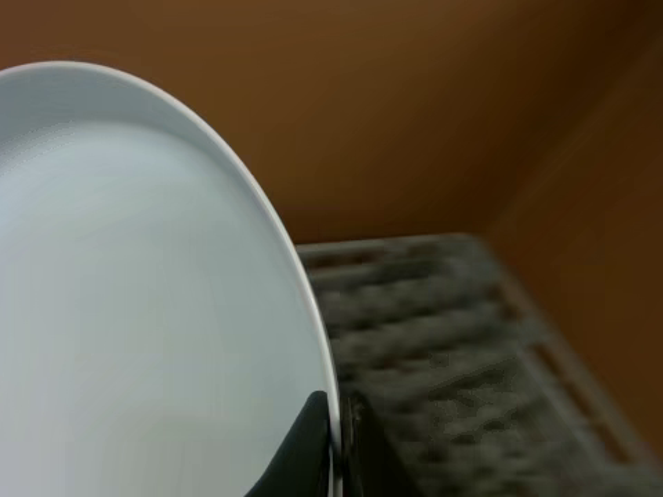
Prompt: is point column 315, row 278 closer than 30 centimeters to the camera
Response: no

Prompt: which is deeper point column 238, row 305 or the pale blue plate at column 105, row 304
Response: Probably the pale blue plate at column 105, row 304.

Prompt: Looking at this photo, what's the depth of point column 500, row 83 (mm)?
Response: I'd estimate 496 millimeters.

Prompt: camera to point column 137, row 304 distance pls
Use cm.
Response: I'd say 14.7 centimeters.

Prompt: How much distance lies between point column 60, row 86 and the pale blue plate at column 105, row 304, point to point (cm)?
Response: 7.5 centimeters or so.

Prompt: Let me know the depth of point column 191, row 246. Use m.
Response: About 0.139 meters from the camera.

